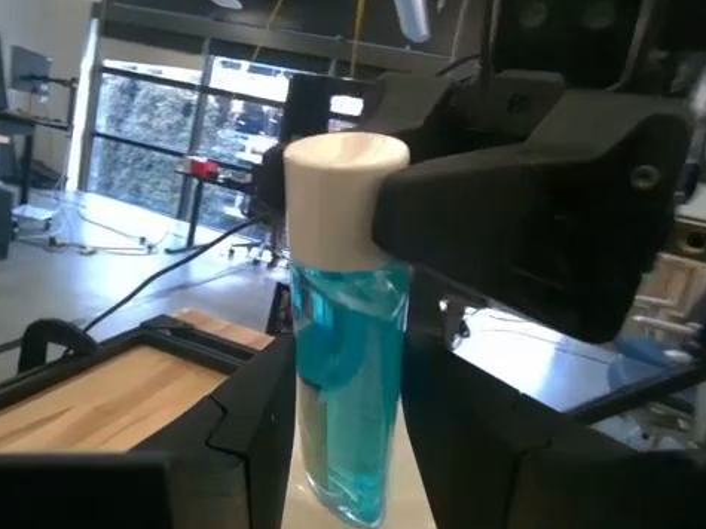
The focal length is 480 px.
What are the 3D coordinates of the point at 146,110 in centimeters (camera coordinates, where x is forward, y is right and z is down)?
(479.2, -213.9, -159.3)

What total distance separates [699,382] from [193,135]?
4860mm

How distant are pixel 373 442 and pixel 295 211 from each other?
0.06 m

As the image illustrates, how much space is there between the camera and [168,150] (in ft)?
15.79

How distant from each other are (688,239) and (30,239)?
437.5 cm

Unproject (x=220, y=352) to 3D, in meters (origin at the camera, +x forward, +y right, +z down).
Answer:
(0.684, -0.193, 0.129)

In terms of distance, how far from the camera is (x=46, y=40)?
428.1 cm

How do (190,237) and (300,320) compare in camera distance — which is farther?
(190,237)

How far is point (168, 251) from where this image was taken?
418.1cm

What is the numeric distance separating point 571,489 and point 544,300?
0.08 meters

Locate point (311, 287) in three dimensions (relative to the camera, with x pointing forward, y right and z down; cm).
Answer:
(9.4, -0.8, 0.5)

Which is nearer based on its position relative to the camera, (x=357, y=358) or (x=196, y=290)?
(x=357, y=358)

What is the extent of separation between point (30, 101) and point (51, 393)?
410.2 centimetres

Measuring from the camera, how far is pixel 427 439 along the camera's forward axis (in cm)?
8.9

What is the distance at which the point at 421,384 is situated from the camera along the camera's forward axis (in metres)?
0.09

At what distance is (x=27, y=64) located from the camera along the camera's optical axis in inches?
138.98

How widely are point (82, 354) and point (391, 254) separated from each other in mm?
604

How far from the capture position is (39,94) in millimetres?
3647

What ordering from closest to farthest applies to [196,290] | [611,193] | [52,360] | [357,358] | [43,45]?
[357,358] < [611,193] < [52,360] < [196,290] < [43,45]

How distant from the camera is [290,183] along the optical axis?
89mm

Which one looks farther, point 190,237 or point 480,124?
point 190,237

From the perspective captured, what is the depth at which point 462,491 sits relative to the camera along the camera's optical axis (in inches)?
2.98

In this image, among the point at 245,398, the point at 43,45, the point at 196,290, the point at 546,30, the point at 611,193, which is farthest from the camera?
the point at 43,45
